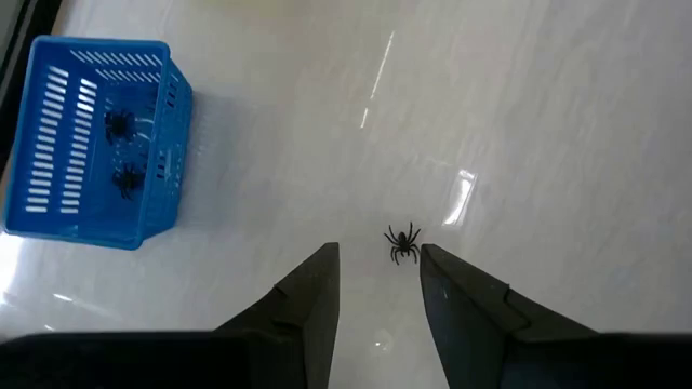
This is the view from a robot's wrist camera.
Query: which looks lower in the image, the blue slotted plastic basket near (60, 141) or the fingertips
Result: the fingertips
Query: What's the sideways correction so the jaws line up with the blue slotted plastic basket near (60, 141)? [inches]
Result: left 9.8
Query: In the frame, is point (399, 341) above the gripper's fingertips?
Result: no
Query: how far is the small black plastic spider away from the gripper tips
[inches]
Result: 6.8
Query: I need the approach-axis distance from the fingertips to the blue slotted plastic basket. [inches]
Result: 7.4
